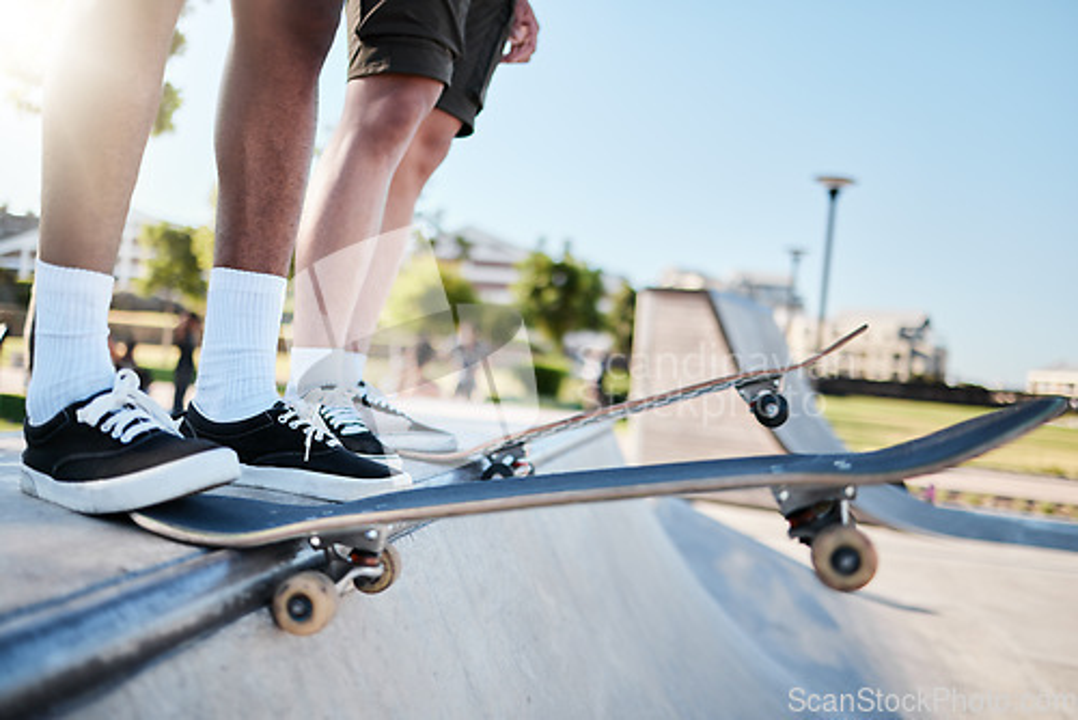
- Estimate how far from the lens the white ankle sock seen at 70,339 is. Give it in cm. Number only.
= 94.4
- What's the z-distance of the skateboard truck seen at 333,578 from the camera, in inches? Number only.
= 33.7
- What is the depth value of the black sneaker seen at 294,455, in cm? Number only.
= 104.5
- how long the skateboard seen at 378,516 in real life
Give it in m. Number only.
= 0.726
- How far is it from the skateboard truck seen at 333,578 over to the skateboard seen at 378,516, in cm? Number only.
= 10.8
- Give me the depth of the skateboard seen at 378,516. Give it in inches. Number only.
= 30.9
